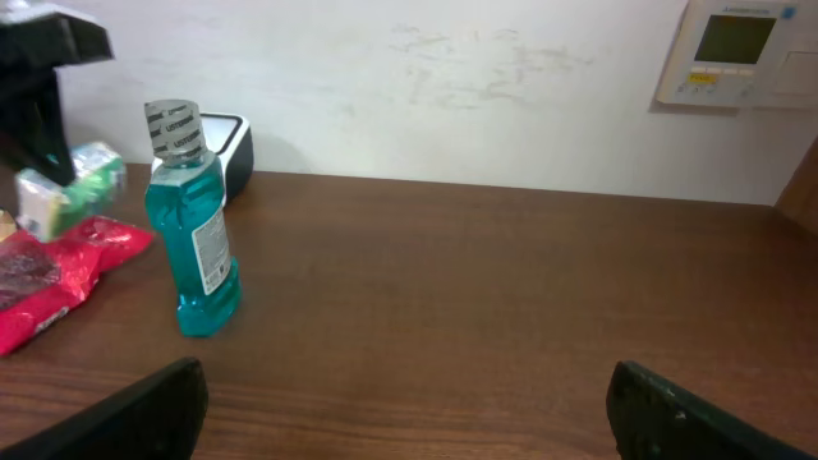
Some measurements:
In the left-right direction, the bottle at column 185, row 189 is displaced from the claw by 145 millimetres to the left.
Only counting the approach direction, the bottle at column 185, row 189 is forward of the fingertip plane by 185 millimetres.
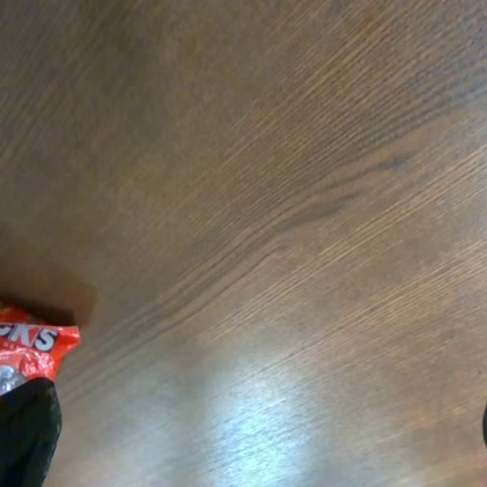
In the left-right direction, the packet at column 10, row 349 is displaced from the claw by 214 millimetres to the left.
Only counting the approach direction, the packet at column 10, row 349 is forward of the fingertip plane by 215 millimetres.
